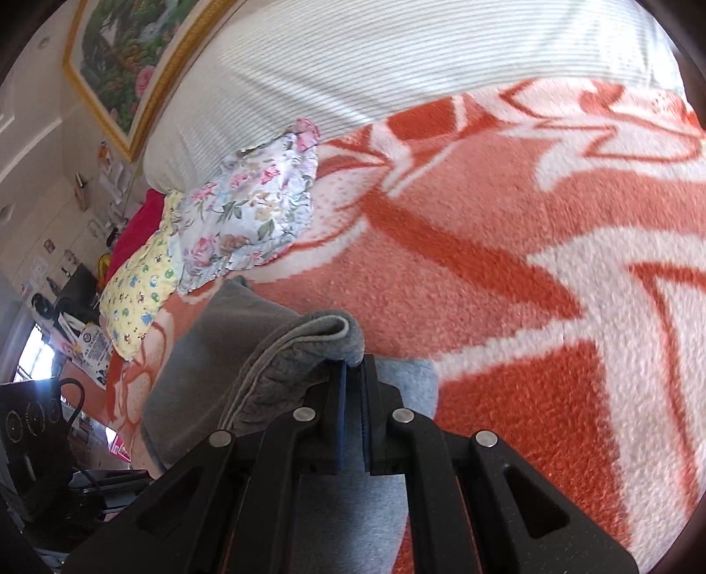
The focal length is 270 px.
From the camera's point of view, which is nearer: the floral pillow @ <251, 217> or the orange-and-white blanket @ <507, 282>?
It's the orange-and-white blanket.
Which has the lower depth value, the striped headboard @ <375, 61> or the yellow pillow @ <136, 296>?
That would be the striped headboard.
Tell me how much more distant pixel <404, 222> is than pixel <511, 328>.
5.2 in more distance.
